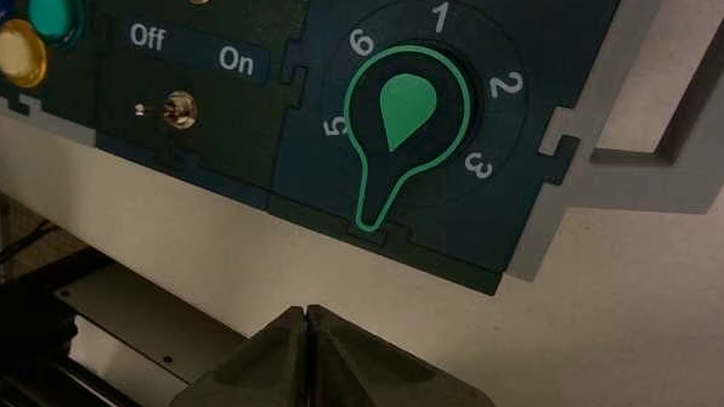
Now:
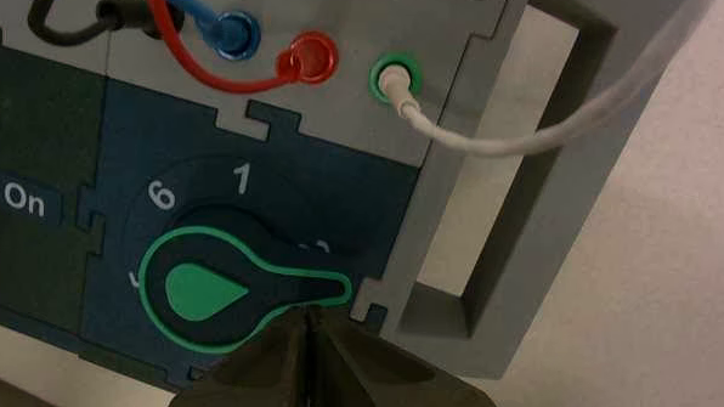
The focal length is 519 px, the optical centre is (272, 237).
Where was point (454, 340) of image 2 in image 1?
[654, 169]
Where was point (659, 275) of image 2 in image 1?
out of view
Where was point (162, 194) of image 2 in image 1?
[362, 41]
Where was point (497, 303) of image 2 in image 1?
[706, 124]
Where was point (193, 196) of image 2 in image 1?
[392, 39]
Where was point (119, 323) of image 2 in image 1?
[308, 174]
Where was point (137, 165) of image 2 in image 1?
[342, 16]
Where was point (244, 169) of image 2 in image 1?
[443, 8]
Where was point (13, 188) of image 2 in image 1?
[228, 51]
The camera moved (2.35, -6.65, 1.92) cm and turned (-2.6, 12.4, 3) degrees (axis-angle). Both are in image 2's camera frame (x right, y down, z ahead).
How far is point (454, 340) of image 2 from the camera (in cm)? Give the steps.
In image 1: (654, 169)
Lens distortion: small
With the camera's turn undone = (654, 169) rotated by (2.6, -12.4, -3) degrees = (501, 139)
Disparity in y = 139 - 340 = -201 px
Pixels from centre = 139 - 237 = -98 px
Depth = (focal length · move down - pixels from centre · move ahead) / disparity = (519 · (-6.65) - (-98) · 1.92) / (-201) = (-3451.35 - (-188.16)) / (-201) = -3263.19 / (-201) = 16.2 cm
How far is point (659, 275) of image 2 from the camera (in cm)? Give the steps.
In image 1: out of view, so can't triangulate
Depth by eye ≈ 22.0 cm
